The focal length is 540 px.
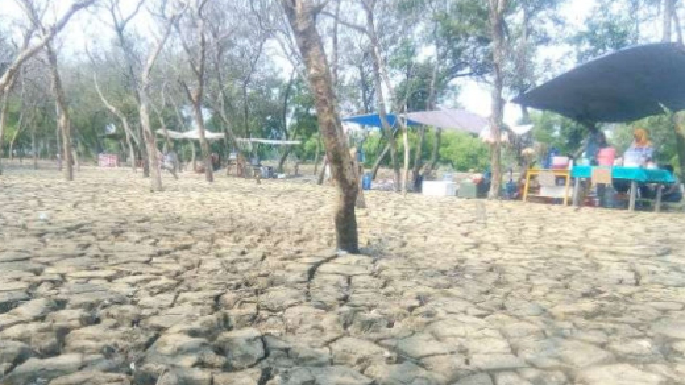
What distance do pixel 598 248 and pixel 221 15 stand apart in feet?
55.9

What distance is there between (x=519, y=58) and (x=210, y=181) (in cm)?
1130

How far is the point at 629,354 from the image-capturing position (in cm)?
301

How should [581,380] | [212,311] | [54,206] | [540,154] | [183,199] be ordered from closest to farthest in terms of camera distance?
[581,380], [212,311], [54,206], [183,199], [540,154]

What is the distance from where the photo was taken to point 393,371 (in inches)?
107

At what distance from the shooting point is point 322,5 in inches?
199

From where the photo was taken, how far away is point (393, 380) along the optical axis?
2.60m

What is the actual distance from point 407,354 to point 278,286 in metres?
1.49

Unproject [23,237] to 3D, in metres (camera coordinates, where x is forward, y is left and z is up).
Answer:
(5.67, 3.48, -0.49)

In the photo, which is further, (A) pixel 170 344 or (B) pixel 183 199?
(B) pixel 183 199

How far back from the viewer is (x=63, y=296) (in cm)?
361

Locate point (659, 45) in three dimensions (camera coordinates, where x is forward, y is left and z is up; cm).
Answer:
(862, -490, 227)

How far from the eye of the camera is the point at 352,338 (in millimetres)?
3136

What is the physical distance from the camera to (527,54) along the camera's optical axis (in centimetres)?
2136

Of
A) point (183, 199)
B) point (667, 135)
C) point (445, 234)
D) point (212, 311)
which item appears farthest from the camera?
point (667, 135)

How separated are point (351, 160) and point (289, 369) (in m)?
2.87

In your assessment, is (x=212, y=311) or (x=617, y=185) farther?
(x=617, y=185)

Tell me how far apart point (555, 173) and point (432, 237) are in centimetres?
605

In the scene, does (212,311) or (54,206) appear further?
(54,206)

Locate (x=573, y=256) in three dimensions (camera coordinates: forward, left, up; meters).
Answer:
(5.75, -2.44, -0.68)

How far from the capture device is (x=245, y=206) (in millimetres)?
9866

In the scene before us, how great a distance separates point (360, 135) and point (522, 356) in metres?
21.5

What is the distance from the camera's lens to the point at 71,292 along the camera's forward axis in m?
3.71
